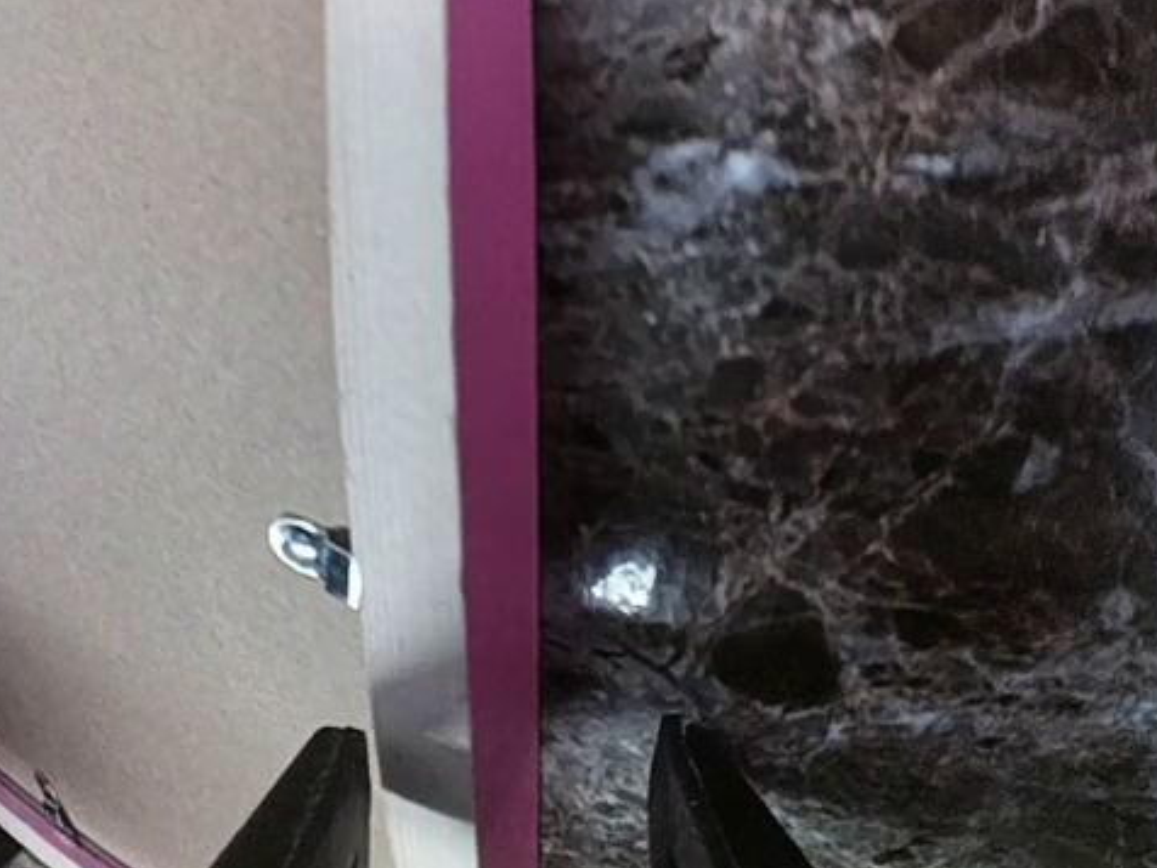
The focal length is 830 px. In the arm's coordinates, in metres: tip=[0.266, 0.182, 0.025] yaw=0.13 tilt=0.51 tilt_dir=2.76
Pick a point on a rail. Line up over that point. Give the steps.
Rail: pixel (390, 122)
Where the gripper would land: (522, 748)
Error right in the image ≈ -0.011 m
Error up in the image ≈ 0.075 m
Image right, in the arm's axes = (cos(yaw), sin(yaw)) = (cos(0.13), sin(0.13)) = (0.992, 0.130)
Image up, in the arm's axes = (-sin(yaw), cos(yaw)) = (-0.130, 0.992)
Move = error right × image right + error up × image up = -0.011 × (0.992, 0.130) + 0.075 × (-0.130, 0.992) = (-0.021, 0.073) m
Target = tip + move = (0.266, 0.182) + (-0.021, 0.073) = (0.245, 0.255) m
Length of the move = √((-0.021)² + 0.073²) = 0.076 m
Lined up already (within 0.02 m)? 0.076 ≥ 0.02, so no
